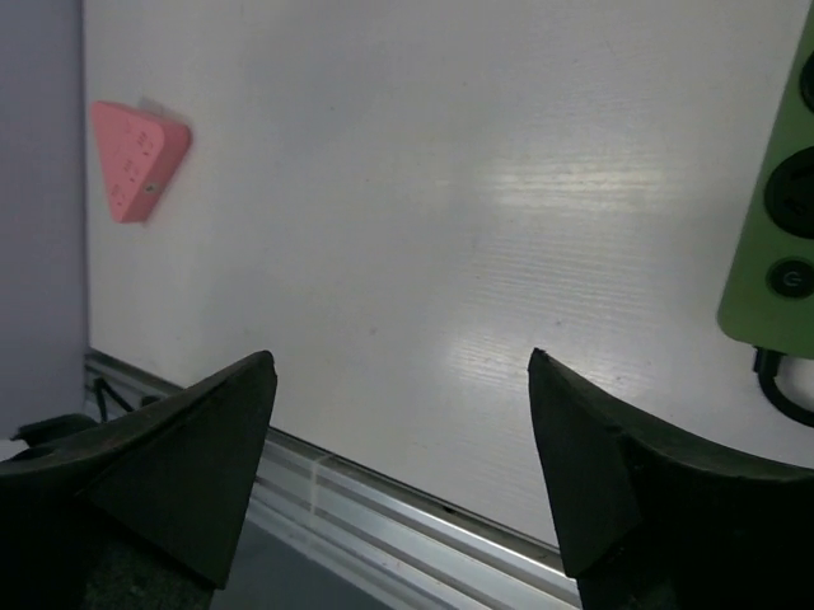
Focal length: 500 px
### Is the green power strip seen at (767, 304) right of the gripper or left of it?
That's right.

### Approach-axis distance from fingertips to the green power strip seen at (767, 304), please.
5.0 centimetres ahead.

